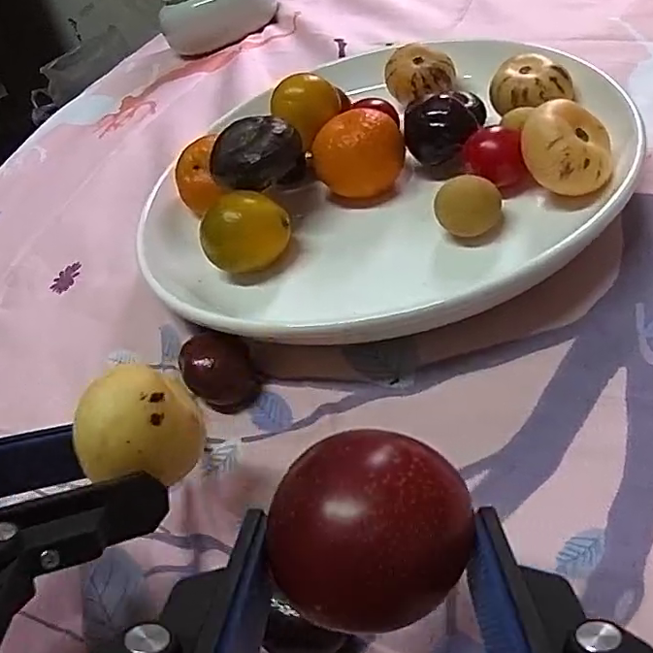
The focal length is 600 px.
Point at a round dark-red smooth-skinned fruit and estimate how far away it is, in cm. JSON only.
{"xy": [369, 539], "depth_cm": 9.9}
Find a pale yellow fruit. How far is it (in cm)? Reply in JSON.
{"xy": [137, 421], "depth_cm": 15.0}
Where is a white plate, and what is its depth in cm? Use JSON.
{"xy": [374, 273], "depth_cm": 25.4}
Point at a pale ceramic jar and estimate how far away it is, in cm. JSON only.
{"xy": [217, 6], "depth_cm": 53.9}
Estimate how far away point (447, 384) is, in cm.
21.4
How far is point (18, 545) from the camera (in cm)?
11.6
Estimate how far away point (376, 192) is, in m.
0.282
